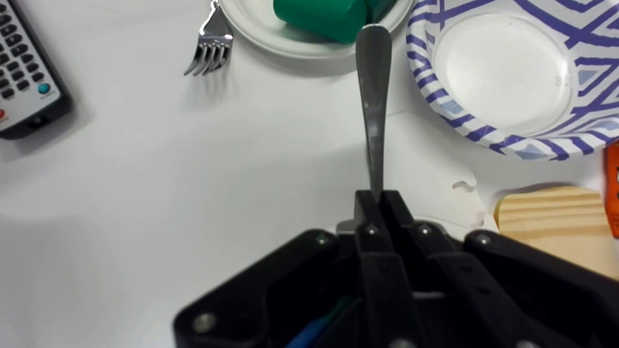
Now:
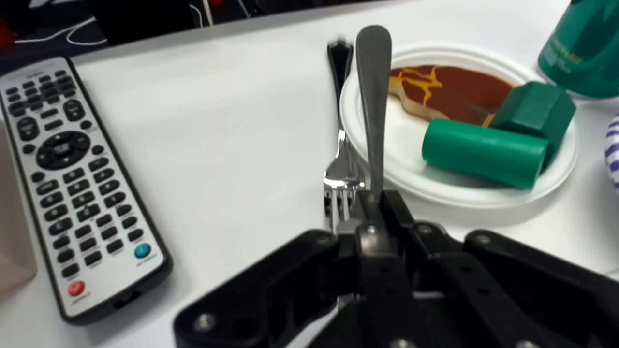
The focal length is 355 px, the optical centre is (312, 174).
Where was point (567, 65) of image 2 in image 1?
out of view
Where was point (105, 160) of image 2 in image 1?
[8, 18]
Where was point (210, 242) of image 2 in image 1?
[104, 86]
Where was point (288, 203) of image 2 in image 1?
[167, 56]
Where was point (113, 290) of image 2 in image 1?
[25, 115]
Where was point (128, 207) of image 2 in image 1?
[30, 55]
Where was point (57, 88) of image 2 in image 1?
out of view
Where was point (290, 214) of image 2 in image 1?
[168, 65]
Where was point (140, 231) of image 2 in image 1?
[41, 74]
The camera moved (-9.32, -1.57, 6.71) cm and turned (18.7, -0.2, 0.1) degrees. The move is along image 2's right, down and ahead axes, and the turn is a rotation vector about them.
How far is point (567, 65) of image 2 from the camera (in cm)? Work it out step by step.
Match in image 1: out of view, so can't triangulate
Depth ≈ 25.2 cm
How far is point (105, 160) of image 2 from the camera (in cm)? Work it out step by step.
Match in image 1: (8, 18)
Lens distortion: small
Corrected for the turn = (8, 18) rotated by (-18.7, 0.2, -0.1) degrees = (34, 144)
Shift in x = 34 − 105 = -71 px
Pixels from centre = 34 − 312 = -278 px
Depth = (focal length × move right − pixels from centre × move ahead) ÷ shift = (355 × (-9.32) − (-278) × 6.71) ÷ (-71) = (-3308.6 − (-1865.38)) ÷ (-71) = -1443.22 ÷ (-71) = 20.3 cm
